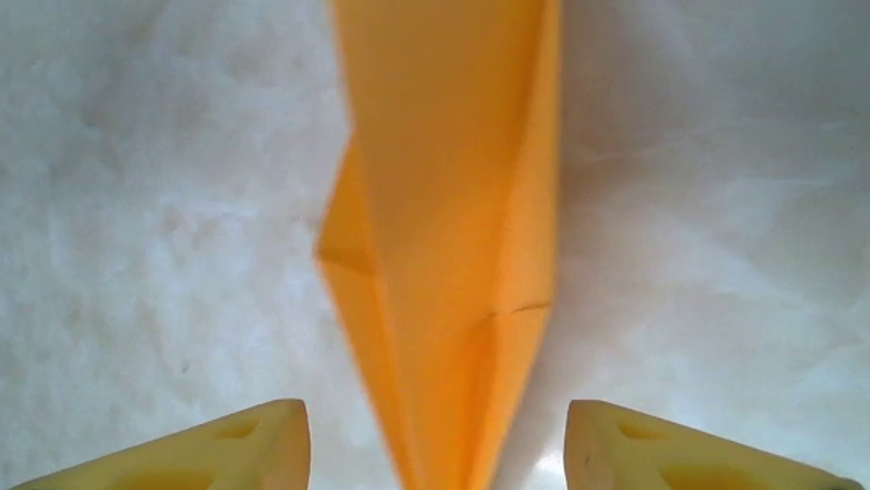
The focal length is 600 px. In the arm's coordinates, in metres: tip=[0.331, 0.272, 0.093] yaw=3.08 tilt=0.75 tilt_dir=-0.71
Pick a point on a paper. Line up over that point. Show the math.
Paper: at (439, 238)
Where the gripper would land: (622, 327)
Error right in the image ≈ -0.036 m
Error up in the image ≈ 0.025 m
Image right, in the arm's axes = (cos(yaw), sin(yaw)) = (cos(3.08), sin(3.08)) = (-0.998, 0.062)
Image up, in the arm's axes = (-sin(yaw), cos(yaw)) = (-0.062, -0.998)
Move = error right × image right + error up × image up = -0.036 × (-0.998, 0.062) + 0.025 × (-0.062, -0.998) = (0.034, -0.027) m
Target = tip + move = (0.331, 0.272) + (0.034, -0.027) = (0.365, 0.245) m
Distance to move = √(0.034² + (-0.027)²) = 0.043 m
Lined up before the move (within 0.02 m)? 0.043 ≥ 0.02, so no
